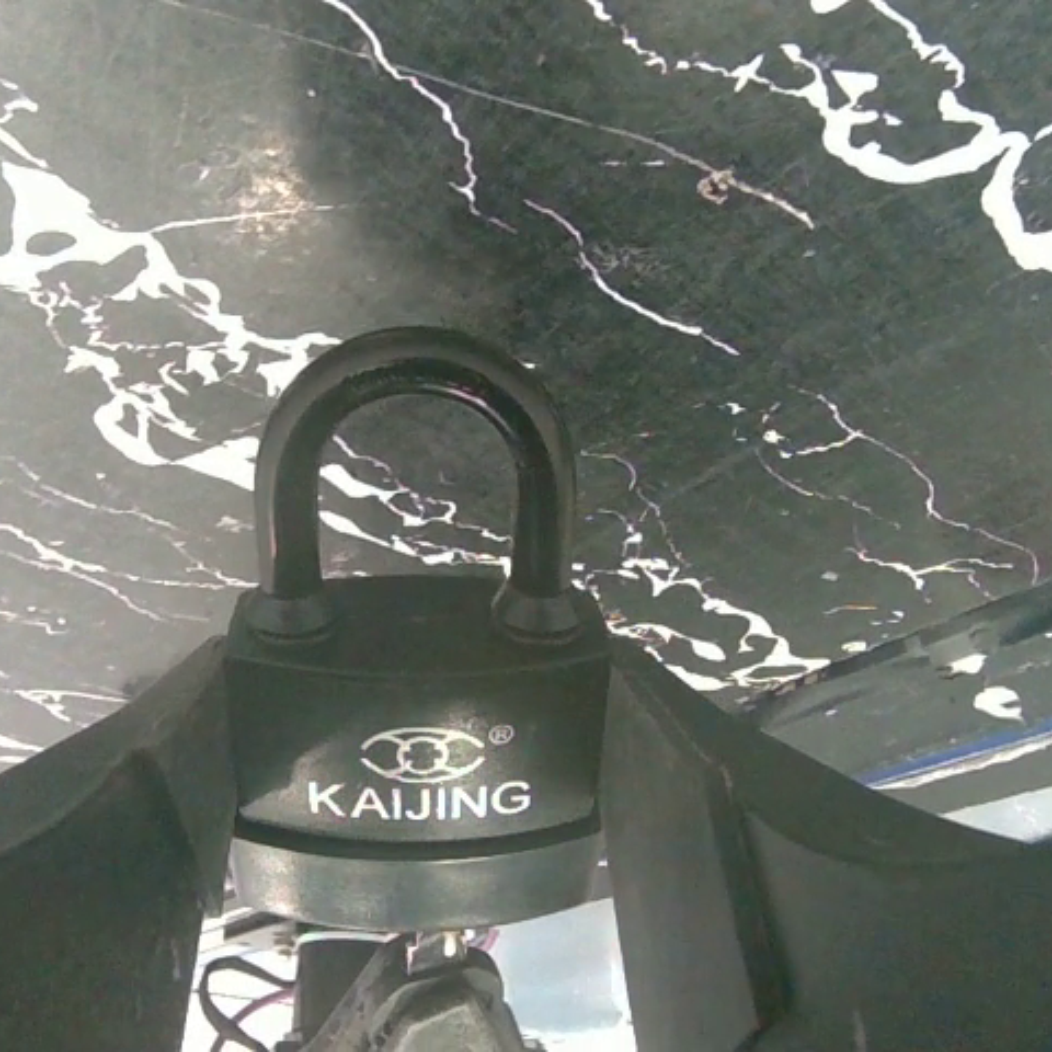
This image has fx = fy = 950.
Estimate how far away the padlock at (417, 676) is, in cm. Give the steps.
Physical size ≈ 8.7 cm
Edge pixels: (417, 329), (417, 930)
Size in pixels = 930 − 329 = 601 px
Depth = focal length × physical size / size in pixels = 950 × 8.7 / 601 = 13.8 cm
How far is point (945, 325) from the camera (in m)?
0.17
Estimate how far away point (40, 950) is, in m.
0.07
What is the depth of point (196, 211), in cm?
15.5
